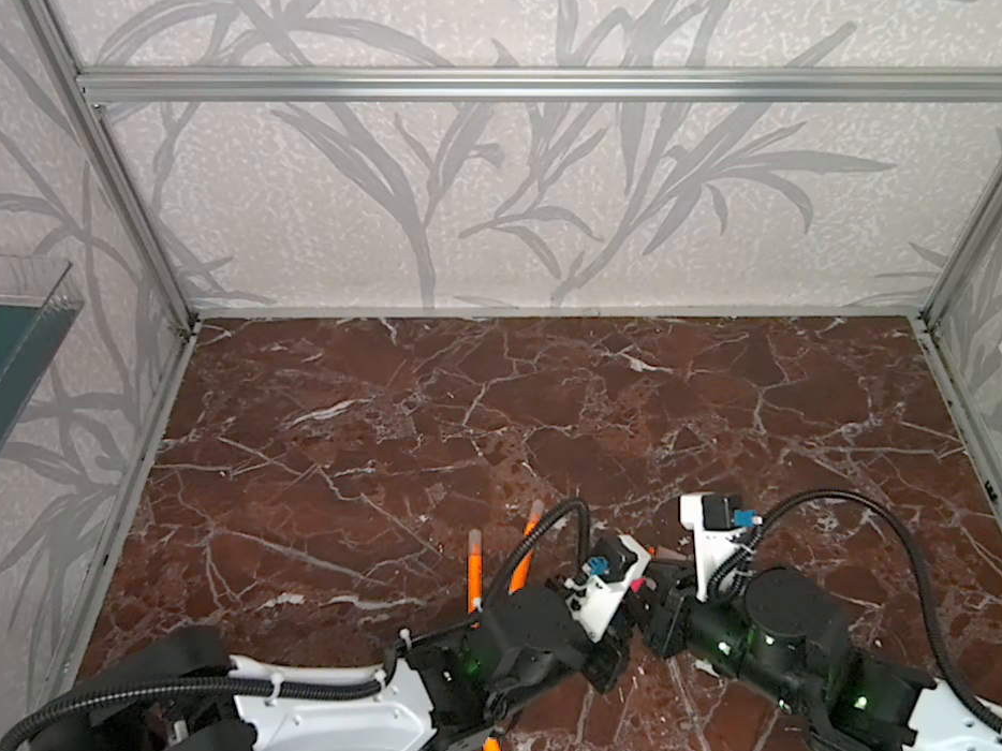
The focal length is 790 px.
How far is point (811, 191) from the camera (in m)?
1.126
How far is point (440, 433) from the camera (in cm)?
109.4
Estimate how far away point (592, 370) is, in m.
1.172
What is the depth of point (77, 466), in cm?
100.9
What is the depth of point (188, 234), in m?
1.161
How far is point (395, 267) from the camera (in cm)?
122.2
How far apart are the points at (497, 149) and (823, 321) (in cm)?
57.5
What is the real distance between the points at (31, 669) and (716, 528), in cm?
79.3
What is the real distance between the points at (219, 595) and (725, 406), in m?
0.713
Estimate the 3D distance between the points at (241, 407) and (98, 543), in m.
0.253
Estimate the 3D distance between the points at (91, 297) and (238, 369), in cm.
21.8
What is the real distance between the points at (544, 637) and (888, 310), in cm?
94.0
